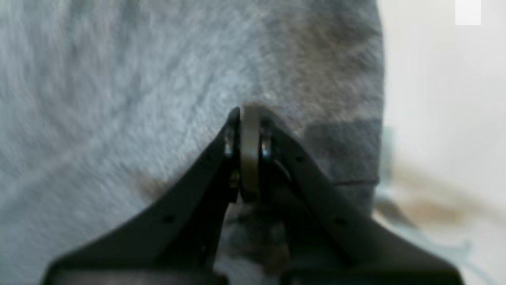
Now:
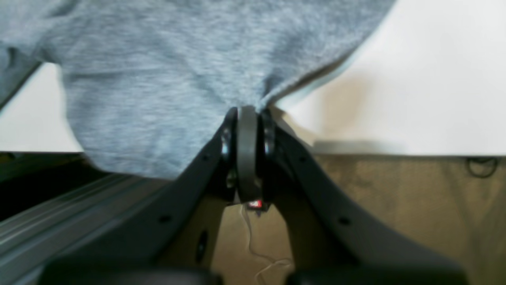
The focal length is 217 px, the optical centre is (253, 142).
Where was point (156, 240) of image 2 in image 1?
on the gripper
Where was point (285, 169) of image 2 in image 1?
on the gripper
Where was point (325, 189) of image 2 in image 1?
on the gripper
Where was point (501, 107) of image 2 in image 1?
out of view
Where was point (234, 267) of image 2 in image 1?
out of view
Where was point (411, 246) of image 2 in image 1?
on the gripper
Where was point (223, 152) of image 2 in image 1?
on the gripper
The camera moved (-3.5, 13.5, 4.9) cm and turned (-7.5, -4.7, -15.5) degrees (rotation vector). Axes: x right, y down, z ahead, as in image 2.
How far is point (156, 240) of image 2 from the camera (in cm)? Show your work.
Same point in image 1: it moves with the camera, so can't triangulate
Depth ≈ 5.0 cm
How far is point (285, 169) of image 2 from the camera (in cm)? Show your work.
Same point in image 1: it moves with the camera, so can't triangulate
Depth ≈ 7.8 cm
